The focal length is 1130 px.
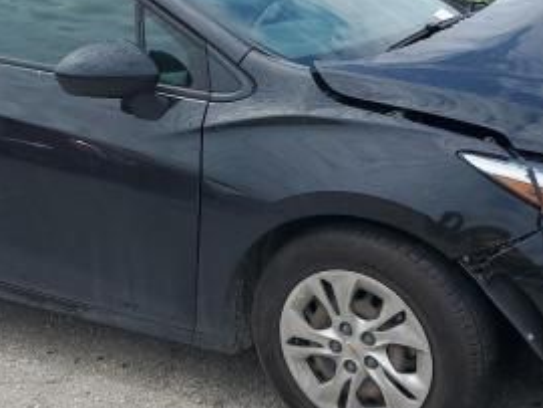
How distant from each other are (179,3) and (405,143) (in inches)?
33.9

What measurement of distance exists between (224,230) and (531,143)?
2.95ft

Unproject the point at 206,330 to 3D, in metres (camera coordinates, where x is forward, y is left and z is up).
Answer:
(3.47, 0.20, -0.39)

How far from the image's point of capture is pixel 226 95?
10.8 feet

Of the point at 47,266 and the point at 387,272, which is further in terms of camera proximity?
the point at 47,266

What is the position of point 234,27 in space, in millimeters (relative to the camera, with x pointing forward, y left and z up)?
(3401, 113, 536)

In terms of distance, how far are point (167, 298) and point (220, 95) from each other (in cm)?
66

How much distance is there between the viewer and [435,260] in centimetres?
305

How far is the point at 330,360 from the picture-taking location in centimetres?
325

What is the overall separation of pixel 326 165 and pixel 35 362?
142cm

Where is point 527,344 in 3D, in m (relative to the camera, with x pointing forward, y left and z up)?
(3.08, -0.68, -0.37)

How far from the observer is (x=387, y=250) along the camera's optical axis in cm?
306

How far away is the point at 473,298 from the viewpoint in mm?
3046

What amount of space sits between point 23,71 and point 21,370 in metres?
1.04

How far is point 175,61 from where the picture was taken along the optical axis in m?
3.38

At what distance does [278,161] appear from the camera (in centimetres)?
318

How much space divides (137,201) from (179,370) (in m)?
0.73

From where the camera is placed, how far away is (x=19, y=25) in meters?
3.67

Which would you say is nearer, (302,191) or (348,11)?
(302,191)

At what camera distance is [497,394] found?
11.9 ft
